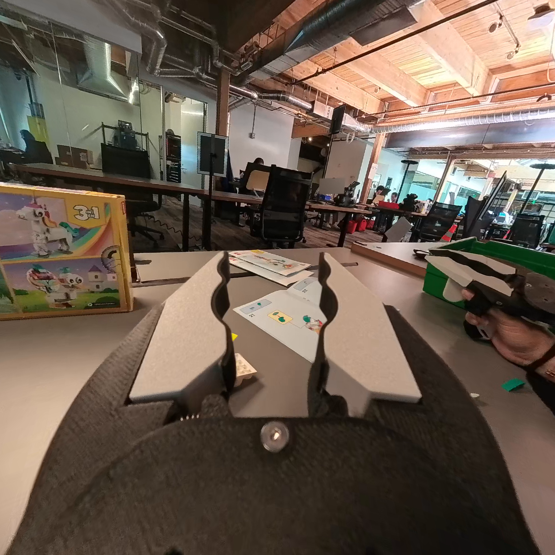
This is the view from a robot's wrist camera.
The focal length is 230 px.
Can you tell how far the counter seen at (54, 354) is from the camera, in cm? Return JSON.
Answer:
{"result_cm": 22.1}
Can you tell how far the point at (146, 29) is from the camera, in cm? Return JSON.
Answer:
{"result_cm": 339.5}
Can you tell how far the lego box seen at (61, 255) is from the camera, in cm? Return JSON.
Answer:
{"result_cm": 24.9}
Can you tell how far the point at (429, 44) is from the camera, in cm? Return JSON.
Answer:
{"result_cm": 343.7}
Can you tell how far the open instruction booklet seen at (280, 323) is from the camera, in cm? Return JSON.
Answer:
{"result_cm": 32.8}
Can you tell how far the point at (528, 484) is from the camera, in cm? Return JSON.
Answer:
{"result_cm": 17.5}
